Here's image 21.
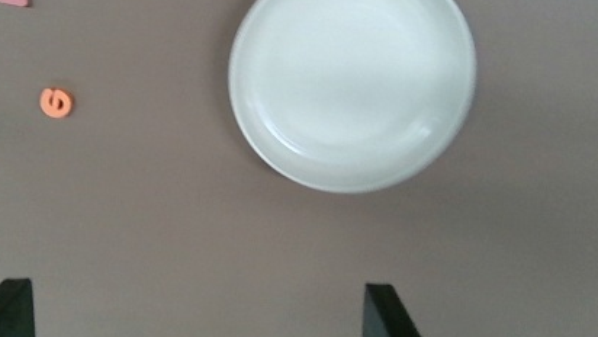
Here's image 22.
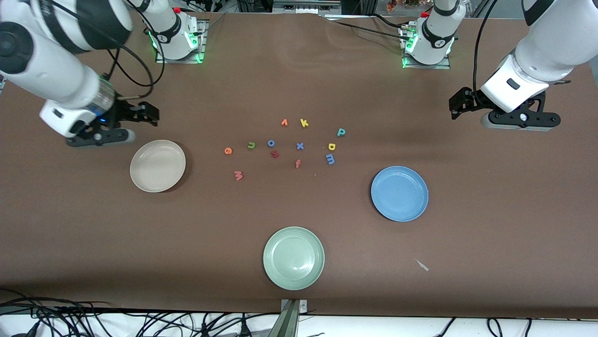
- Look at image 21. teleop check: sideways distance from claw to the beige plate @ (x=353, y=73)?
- right: 11.0 cm
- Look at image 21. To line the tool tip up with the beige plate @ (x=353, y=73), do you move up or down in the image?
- up
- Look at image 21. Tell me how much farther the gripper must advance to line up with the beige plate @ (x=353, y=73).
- 31.9 cm
